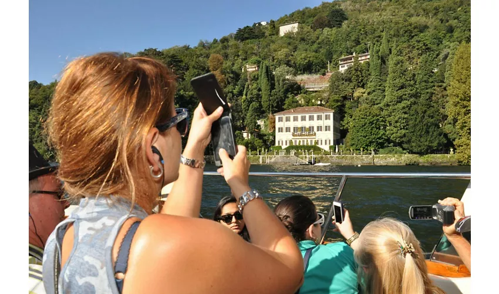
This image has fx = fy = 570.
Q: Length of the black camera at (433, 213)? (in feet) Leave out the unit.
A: 0.6
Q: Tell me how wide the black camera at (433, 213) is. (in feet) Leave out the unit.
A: 0.2
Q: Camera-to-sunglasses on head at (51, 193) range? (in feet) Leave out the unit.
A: 6.5
